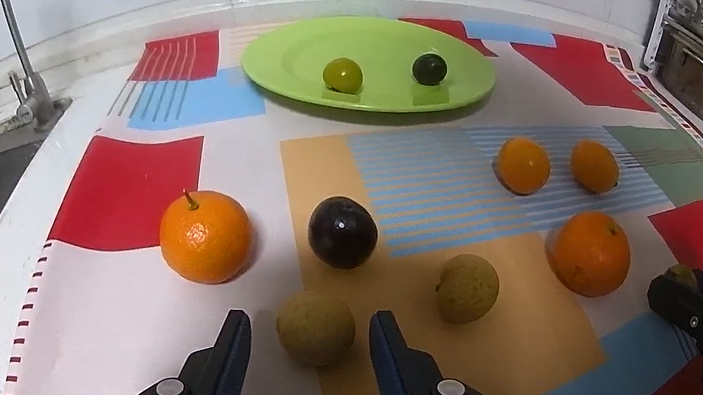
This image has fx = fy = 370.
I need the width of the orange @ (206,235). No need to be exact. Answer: 4 cm.
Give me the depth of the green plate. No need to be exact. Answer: 30 cm.
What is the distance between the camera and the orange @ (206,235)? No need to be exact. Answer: 14 cm.
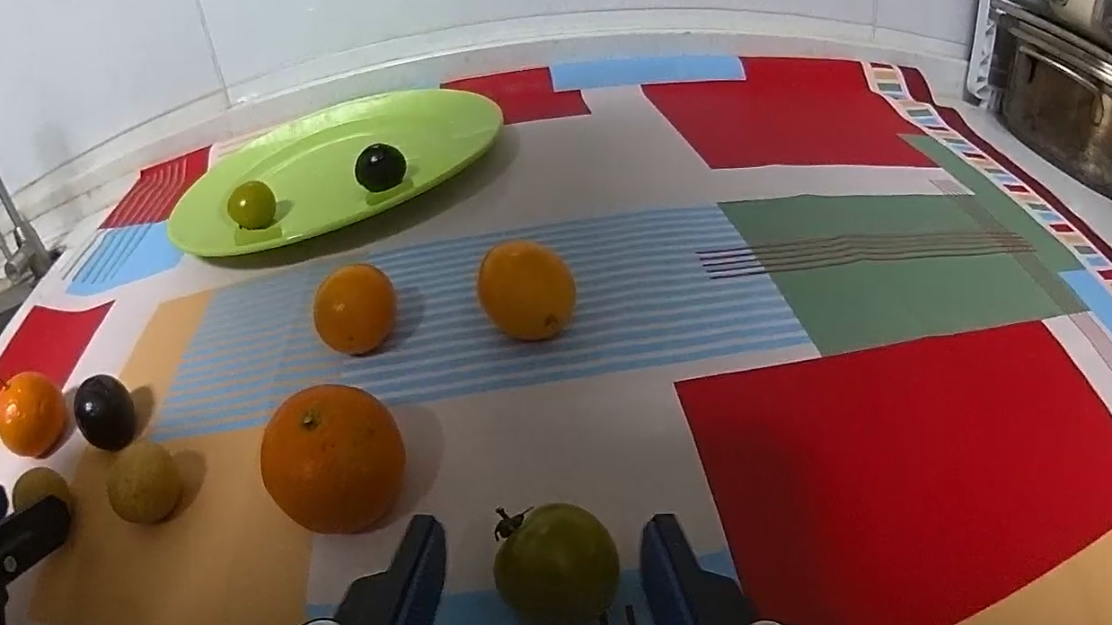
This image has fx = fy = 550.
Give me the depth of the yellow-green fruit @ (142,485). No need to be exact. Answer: 14 cm.
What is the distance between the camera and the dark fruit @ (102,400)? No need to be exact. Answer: 17 cm.
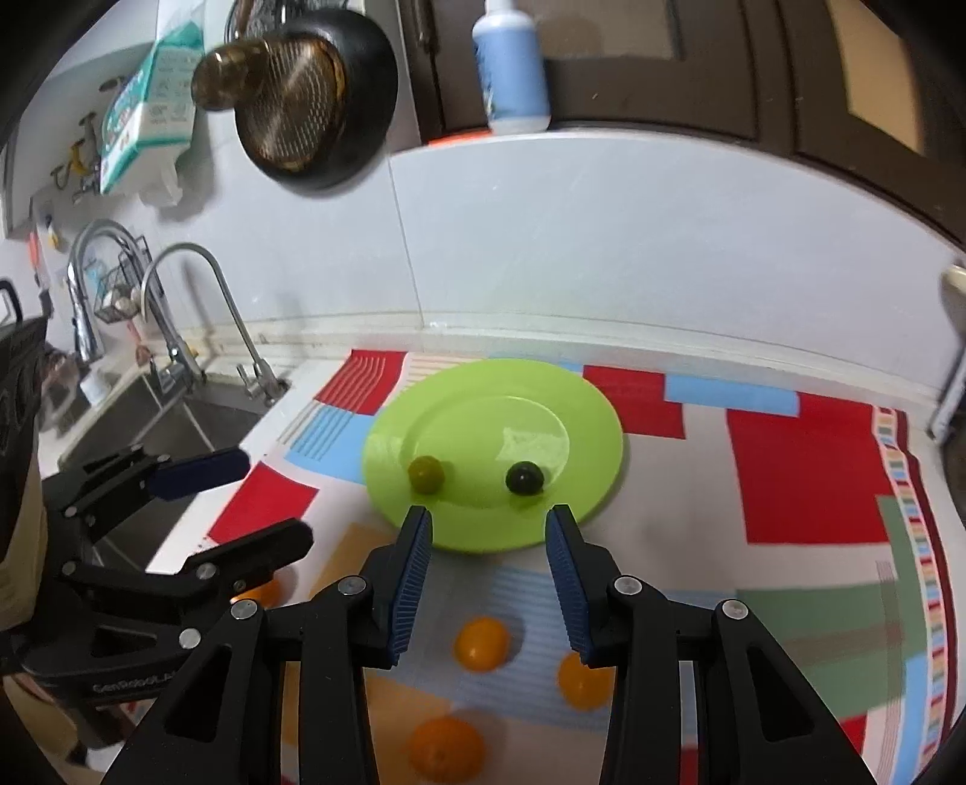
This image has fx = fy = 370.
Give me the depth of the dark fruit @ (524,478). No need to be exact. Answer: 26 cm.
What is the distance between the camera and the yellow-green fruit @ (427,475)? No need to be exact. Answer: 28 cm.
